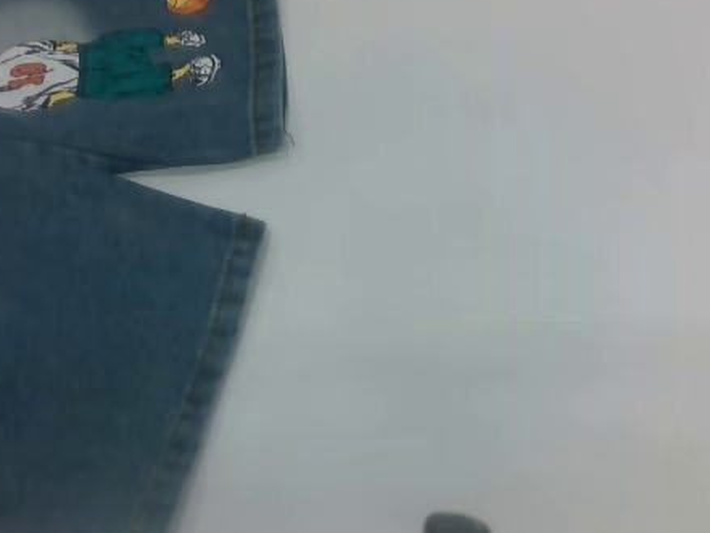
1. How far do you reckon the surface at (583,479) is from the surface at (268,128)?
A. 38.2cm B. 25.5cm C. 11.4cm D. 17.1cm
B.
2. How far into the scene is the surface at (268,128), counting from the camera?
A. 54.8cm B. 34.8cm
A.
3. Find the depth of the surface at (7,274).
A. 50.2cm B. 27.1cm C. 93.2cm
A.
